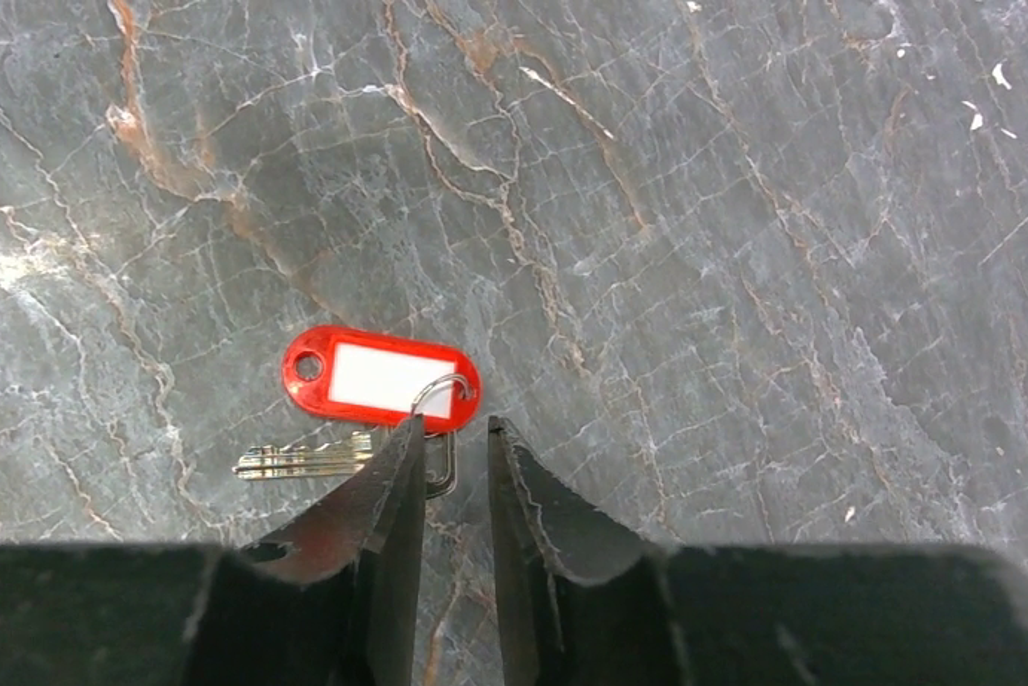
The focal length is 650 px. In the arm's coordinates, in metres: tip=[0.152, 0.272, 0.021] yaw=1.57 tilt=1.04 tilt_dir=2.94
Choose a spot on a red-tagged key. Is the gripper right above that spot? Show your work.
Red-tagged key: at (357, 372)
Where the gripper would land: (442, 431)
Gap right in the picture ≈ -0.021 m
Gap up in the picture ≈ 0.014 m
Picture right, in the arm's axes = (cos(yaw), sin(yaw)) = (cos(1.57), sin(1.57)) = (0.001, 1.000)
Picture up, in the arm's axes = (-sin(yaw), cos(yaw)) = (-1.000, 0.001)
Move = gap right · picture right + gap up · picture up = -0.021 · (0.001, 1.000) + 0.014 · (-1.000, 0.001) = (-0.014, -0.021) m
New position = tip + move = (0.152, 0.272) + (-0.014, -0.021) = (0.138, 0.251) m
Distance to move = √((-0.014)² + (-0.021)²) = 0.025 m
Lined up (within 0.02 m)? 0.025 ≥ 0.02, so no
